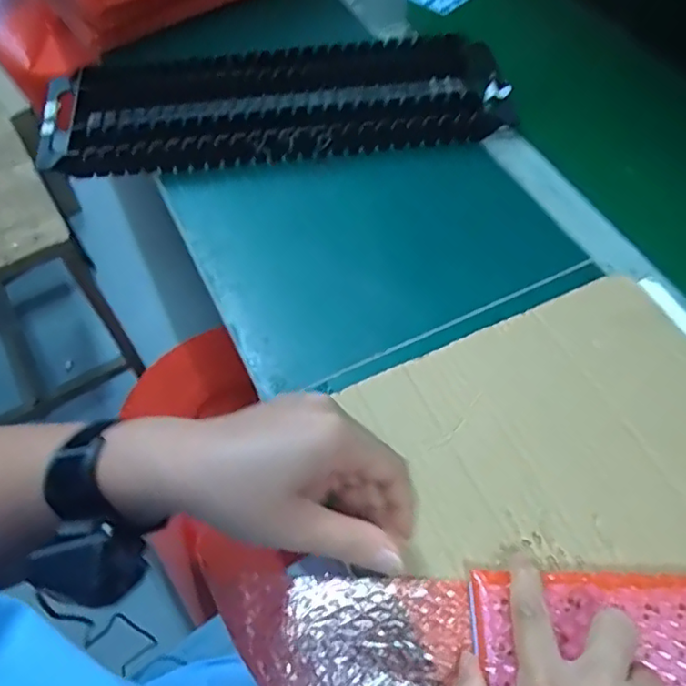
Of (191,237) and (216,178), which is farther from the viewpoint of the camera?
(216,178)

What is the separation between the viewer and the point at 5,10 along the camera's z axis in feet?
4.986

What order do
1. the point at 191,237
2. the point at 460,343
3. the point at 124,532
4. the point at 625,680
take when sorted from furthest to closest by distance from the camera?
1. the point at 191,237
2. the point at 460,343
3. the point at 124,532
4. the point at 625,680

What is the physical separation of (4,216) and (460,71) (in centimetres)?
69.1

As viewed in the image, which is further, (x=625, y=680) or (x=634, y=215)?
(x=634, y=215)

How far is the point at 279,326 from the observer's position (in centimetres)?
48.0

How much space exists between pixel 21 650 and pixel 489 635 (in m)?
0.236

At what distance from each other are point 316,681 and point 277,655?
2.6 centimetres

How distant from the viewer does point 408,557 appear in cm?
37.0

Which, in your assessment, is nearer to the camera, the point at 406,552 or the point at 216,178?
the point at 406,552

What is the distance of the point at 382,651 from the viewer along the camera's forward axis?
343 millimetres

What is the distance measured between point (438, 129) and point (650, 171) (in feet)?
0.711

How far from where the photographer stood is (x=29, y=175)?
1.009m

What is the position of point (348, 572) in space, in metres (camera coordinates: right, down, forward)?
(0.004, 0.138, 0.360)

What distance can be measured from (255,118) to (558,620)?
1.596 ft

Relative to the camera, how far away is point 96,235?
1632 millimetres

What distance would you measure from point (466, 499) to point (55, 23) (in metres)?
1.798

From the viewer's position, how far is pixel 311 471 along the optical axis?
0.302m

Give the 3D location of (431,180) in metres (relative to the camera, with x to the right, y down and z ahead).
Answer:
(0.087, -0.160, 0.587)

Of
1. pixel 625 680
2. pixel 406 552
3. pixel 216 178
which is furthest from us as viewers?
pixel 216 178

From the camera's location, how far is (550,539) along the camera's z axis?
38.0 centimetres

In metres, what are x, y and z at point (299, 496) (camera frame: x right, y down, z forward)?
(-0.022, 0.078, 0.302)

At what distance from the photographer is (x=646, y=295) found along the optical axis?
478mm
